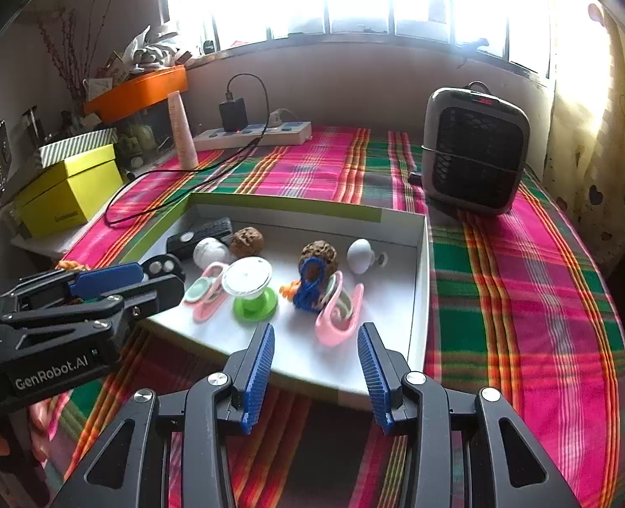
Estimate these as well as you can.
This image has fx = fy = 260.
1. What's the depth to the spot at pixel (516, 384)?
11.6 centimeters
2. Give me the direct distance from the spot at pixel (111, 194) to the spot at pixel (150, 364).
43.0 centimeters
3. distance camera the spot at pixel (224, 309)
18.3 centimeters
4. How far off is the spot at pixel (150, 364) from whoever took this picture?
15.1 centimeters
